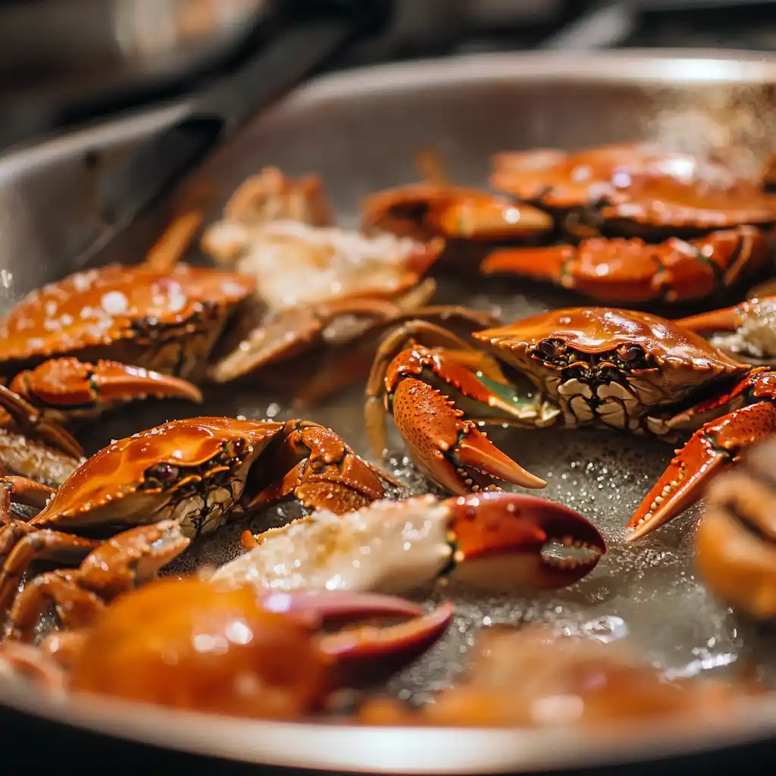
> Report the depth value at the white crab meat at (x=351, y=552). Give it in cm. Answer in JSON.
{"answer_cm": 32.8}
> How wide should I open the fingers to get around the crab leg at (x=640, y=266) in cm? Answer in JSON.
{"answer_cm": 2.3}
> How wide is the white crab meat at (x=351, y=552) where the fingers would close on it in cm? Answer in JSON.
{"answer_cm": 2.0}
